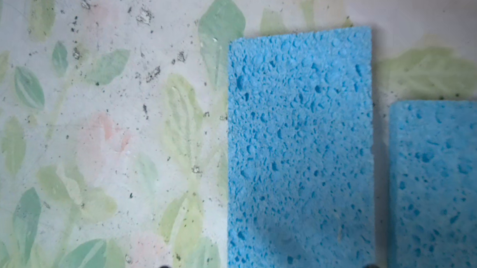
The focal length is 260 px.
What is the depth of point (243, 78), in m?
0.142
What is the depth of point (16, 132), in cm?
18.8
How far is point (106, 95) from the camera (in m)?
0.174
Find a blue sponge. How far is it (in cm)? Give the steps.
Pixel: (299, 79)
Edges: (228, 157), (372, 157)
Apparent size = 372 − 228 = 144 px
True size ≈ 7.3 cm
Depth = focal length × true size / apparent size = 260 × 7.3 / 144 = 13.2 cm
